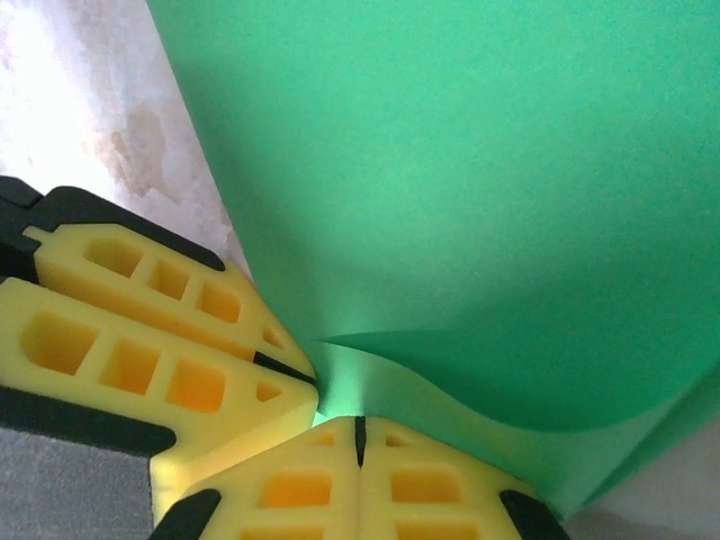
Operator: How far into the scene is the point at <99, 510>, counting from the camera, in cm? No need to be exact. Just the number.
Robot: 7
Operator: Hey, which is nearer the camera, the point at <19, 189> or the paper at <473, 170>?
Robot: paper at <473, 170>
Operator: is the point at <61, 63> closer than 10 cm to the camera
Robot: no
